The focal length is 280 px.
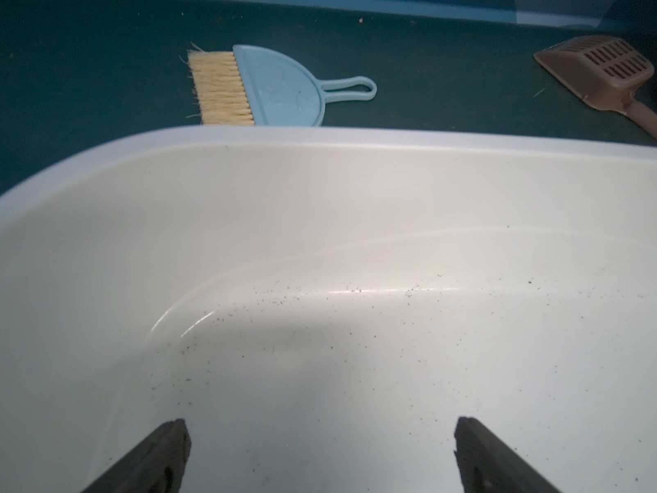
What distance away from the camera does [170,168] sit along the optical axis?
96 millimetres

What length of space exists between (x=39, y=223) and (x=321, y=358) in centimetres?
12.4

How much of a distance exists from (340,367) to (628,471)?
0.161 m

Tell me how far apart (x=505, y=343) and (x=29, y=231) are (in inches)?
8.72

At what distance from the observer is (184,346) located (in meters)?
0.141

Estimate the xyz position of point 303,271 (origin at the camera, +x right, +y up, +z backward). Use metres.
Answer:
(-0.014, -0.014, -0.152)

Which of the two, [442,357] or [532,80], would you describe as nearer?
[442,357]

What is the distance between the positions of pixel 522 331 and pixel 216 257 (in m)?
0.185

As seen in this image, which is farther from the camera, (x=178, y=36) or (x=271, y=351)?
(x=178, y=36)

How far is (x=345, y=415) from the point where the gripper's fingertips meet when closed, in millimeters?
52

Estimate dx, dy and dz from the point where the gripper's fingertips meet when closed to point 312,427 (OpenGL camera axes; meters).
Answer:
(-0.007, -0.029, -0.040)

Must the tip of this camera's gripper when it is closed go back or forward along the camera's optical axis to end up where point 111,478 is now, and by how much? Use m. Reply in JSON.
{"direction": "back", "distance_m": 0.029}

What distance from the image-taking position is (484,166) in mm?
120

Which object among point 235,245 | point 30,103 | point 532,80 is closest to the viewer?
point 235,245

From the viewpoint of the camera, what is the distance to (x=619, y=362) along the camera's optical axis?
171 millimetres

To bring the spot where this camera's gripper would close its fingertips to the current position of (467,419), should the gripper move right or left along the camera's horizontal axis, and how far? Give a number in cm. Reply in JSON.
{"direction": "right", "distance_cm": 4.5}

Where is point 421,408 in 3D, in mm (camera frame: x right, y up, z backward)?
(49, -80, -143)

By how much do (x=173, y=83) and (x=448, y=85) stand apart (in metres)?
0.247

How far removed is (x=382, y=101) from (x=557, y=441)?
254 mm

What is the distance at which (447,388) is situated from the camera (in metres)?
0.149

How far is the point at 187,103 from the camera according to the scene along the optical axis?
8.68 inches

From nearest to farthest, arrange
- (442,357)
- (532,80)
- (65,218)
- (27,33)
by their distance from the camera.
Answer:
(65,218), (442,357), (27,33), (532,80)

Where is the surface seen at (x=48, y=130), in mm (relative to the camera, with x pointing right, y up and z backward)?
(-197, 76, -193)

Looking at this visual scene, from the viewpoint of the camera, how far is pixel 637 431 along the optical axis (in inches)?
6.04

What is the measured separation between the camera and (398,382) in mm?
148

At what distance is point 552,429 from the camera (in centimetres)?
14.7

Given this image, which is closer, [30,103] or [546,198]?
[546,198]
